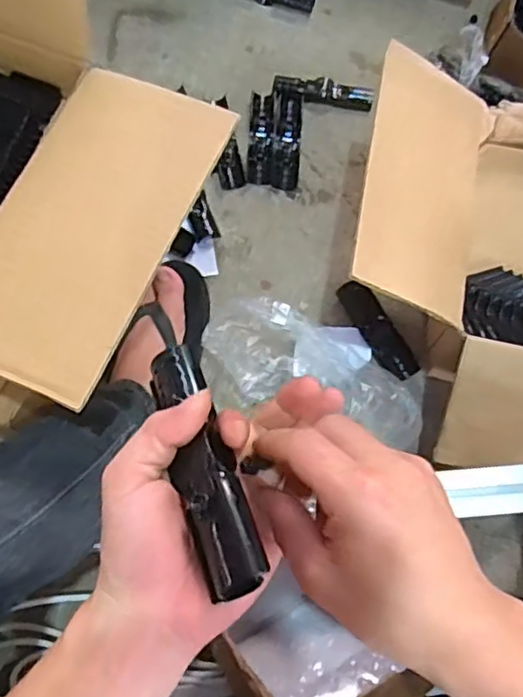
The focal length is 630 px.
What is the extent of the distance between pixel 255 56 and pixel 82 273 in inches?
21.86

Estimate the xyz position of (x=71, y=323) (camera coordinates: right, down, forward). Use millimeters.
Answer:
(-132, -17, 444)

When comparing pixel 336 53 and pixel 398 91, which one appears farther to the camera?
pixel 336 53

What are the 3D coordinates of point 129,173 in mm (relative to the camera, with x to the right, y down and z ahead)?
(-99, -131, 482)

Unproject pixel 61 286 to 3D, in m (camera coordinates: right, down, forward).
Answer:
(-0.143, -0.044, 0.456)

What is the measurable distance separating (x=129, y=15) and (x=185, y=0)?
8.2cm

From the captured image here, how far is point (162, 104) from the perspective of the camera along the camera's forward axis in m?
0.495

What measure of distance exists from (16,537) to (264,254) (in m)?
0.472

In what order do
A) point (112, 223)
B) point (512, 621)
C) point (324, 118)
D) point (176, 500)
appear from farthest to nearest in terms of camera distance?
1. point (324, 118)
2. point (112, 223)
3. point (176, 500)
4. point (512, 621)

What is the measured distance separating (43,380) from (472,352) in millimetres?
395

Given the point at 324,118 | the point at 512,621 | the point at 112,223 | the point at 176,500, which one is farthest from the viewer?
the point at 324,118

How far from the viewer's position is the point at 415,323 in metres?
0.740

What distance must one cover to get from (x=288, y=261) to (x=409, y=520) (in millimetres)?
544

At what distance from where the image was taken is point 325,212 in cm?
80.0

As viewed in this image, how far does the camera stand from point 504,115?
709 mm

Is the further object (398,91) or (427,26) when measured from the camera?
(427,26)

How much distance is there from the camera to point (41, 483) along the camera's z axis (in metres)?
0.467

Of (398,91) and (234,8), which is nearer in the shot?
(398,91)

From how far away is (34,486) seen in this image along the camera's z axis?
0.462 meters

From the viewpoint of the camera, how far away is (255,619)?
59.1 cm

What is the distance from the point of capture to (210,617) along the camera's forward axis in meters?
0.302

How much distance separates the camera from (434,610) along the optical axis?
0.261m

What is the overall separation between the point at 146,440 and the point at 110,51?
0.736m
